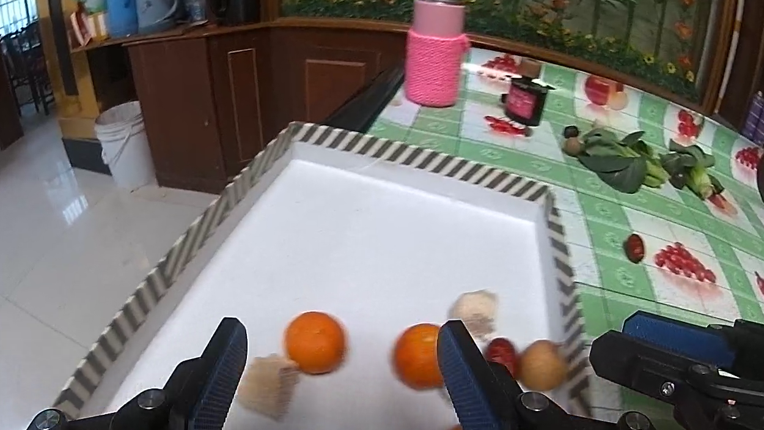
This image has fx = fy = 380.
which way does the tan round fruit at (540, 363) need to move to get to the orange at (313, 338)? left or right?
Left
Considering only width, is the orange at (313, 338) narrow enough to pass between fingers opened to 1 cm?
No
